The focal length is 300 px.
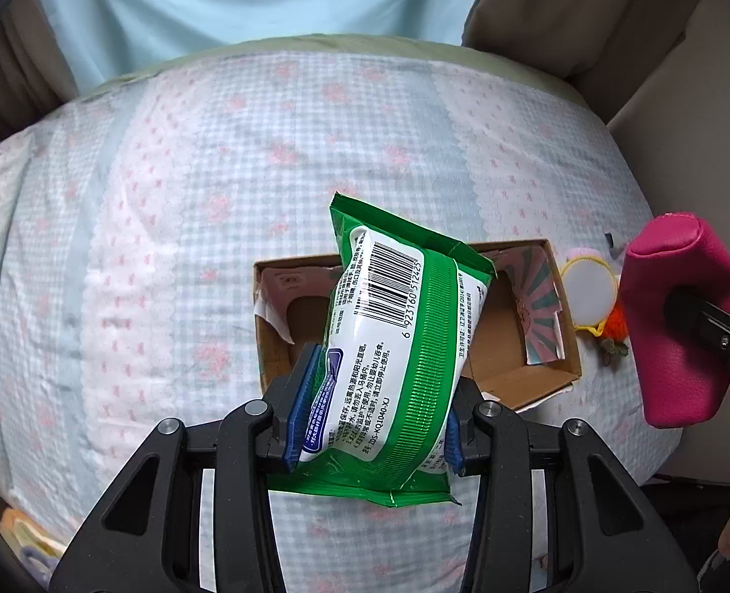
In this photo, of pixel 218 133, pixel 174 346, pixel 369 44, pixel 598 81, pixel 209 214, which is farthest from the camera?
pixel 598 81

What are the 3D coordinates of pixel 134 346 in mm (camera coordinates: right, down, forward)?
(-301, 71, 308)

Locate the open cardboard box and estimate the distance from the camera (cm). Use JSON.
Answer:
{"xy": [271, 328], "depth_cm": 26.9}

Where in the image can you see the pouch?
(666, 367)

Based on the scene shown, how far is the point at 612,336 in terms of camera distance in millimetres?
344

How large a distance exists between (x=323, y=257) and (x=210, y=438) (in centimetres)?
20.7

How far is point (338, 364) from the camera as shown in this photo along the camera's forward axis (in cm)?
8.3

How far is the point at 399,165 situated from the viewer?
40.5 cm

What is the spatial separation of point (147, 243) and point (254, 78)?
34.8cm

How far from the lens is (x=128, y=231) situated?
339 millimetres

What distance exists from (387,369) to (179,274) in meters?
0.36

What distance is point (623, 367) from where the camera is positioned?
377 millimetres

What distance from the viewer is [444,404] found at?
83 mm

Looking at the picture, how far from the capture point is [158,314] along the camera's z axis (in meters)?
0.32

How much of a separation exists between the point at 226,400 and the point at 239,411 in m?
0.28

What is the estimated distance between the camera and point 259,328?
24.1 cm

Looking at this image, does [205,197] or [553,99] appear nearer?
[205,197]

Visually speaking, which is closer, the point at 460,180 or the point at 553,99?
the point at 460,180

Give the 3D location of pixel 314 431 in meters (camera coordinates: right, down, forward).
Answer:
(-0.014, 0.038, 0.078)
